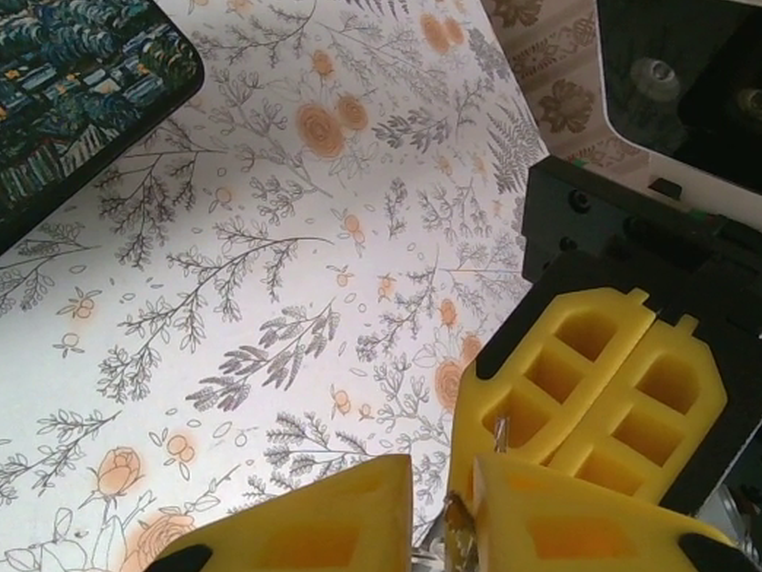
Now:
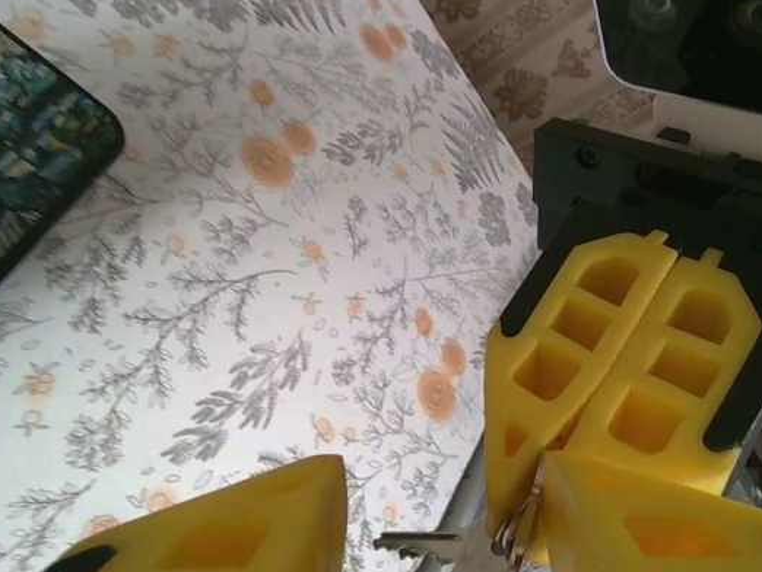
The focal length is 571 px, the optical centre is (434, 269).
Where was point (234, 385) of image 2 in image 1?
[262, 343]
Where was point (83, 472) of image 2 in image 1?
[112, 401]
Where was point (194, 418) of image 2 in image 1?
[221, 368]
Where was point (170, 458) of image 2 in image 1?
[193, 403]
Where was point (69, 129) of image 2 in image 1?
[155, 56]
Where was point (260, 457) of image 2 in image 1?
[279, 417]
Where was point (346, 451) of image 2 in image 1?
[360, 427]
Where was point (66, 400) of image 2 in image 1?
[104, 329]
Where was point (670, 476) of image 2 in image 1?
moved
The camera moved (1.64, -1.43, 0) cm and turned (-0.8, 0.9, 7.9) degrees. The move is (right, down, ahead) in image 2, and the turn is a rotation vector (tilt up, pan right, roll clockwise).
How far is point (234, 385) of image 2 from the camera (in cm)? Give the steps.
In image 1: (262, 343)
Lens distortion: small
Corrected for the turn = (262, 343) rotated by (0.8, -0.9, -7.9) degrees = (264, 359)
Shift in x = 264 - 234 = 30 px
Pixels from centre = 264 - 434 = -170 px
Depth = (focal length * move right - pixels from centre * move ahead) / shift = (571 * 1.64 - (-170) * 0) / 30 = (936.44 - 0) / 30 = 936.44 / 30 = 31.2 cm
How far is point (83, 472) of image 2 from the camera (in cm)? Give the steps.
In image 1: (112, 401)
Lens distortion: small
Corrected for the turn = (112, 401) rotated by (0.8, -0.9, -7.9) degrees = (122, 438)
Shift in x = 122 - 83 = 39 px
Pixels from centre = 122 - 434 = -312 px
Depth = (focal length * move right - pixels from centre * move ahead) / shift = (571 * 1.64 - (-312) * 0) / 39 = (936.44 - 0) / 39 = 936.44 / 39 = 24.0 cm
